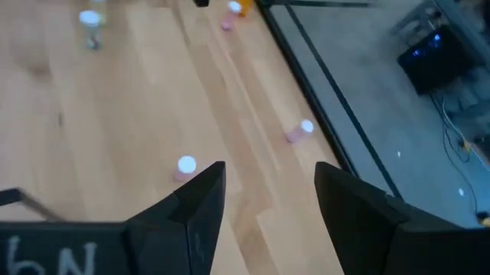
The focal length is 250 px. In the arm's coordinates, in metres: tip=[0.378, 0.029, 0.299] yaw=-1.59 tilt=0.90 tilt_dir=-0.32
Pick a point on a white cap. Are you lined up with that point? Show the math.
White cap: at (89, 16)
Spot straight below the gripper: (176, 240)
Gap right in the picture ≈ -0.186 m
Gap up in the picture ≈ 0.318 m
Picture right, in the arm's axes = (cos(yaw), sin(yaw)) = (cos(-1.59), sin(-1.59)) = (-0.019, -1.000)
Picture up, in the arm's axes = (-sin(yaw), cos(yaw)) = (1.000, -0.019)
Move = gap right × picture right + gap up × picture up = -0.186 × (-0.019, -1.000) + 0.318 × (1.000, -0.019) = (0.322, 0.180) m
Target = tip + move = (0.378, 0.029) + (0.322, 0.180) = (0.700, 0.209) m
Length of the move = √(0.322² + 0.180²) = 0.369 m
Lined up (within 0.02 m)? 0.369 ≥ 0.02, so no
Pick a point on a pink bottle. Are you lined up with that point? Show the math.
Pink bottle: at (302, 131)
Spot straight below the gripper: (176, 240)
Gap right in the picture ≈ 0.207 m
Gap up in the picture ≈ 0.199 m
Picture right, in the arm's axes = (cos(yaw), sin(yaw)) = (cos(-1.59), sin(-1.59)) = (-0.019, -1.000)
Picture up, in the arm's axes = (-sin(yaw), cos(yaw)) = (1.000, -0.019)
Move = gap right × picture right + gap up × picture up = 0.207 × (-0.019, -1.000) + 0.199 × (1.000, -0.019) = (0.195, -0.211) m
Target = tip + move = (0.378, 0.029) + (0.195, -0.211) = (0.573, -0.182) m
Length of the move = √(0.195² + (-0.211)²) = 0.287 m
Lined up (within 0.02 m)? 0.287 ≥ 0.02, so no
